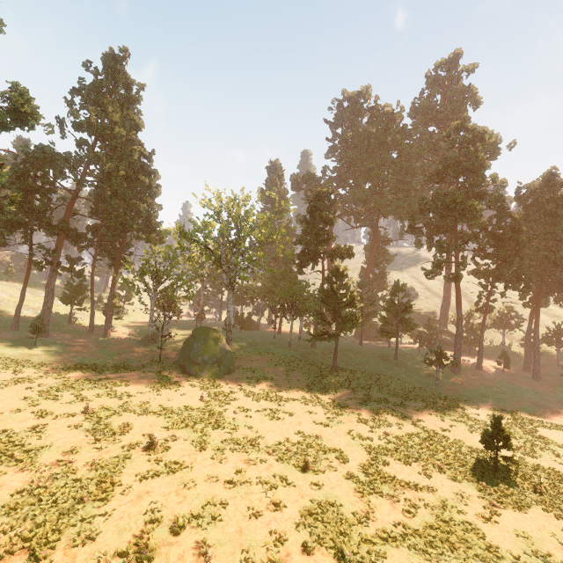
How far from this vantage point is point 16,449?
14.4m

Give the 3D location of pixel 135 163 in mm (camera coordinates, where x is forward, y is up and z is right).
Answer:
(42094, 17693, -21770)

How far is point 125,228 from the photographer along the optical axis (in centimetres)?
4366

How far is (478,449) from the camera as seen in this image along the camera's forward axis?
20.5m

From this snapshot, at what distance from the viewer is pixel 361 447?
1955cm

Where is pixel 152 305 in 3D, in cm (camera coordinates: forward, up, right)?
(4059, -349, -1858)

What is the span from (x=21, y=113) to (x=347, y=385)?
40027 mm

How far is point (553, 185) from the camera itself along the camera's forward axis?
39781 millimetres

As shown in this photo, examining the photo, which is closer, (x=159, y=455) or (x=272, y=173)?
(x=159, y=455)

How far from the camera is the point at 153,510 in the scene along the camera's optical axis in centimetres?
1173

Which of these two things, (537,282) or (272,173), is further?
(272,173)

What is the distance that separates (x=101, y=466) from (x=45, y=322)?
3332 cm

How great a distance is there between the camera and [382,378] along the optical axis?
3481cm

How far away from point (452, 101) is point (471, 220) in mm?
34981

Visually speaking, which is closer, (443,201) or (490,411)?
(490,411)

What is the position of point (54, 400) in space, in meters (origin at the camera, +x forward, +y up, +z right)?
(20.33, -8.61, -16.36)

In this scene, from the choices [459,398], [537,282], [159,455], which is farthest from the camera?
[537,282]

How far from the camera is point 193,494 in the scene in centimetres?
1300

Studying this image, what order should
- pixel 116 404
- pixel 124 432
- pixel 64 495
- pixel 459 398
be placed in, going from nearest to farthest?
pixel 64 495 → pixel 124 432 → pixel 116 404 → pixel 459 398

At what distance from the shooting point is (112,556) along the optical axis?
9.63 metres

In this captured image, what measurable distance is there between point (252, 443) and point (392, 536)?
372 inches

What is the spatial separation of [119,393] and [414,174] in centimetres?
6034

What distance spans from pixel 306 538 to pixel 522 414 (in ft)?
92.9
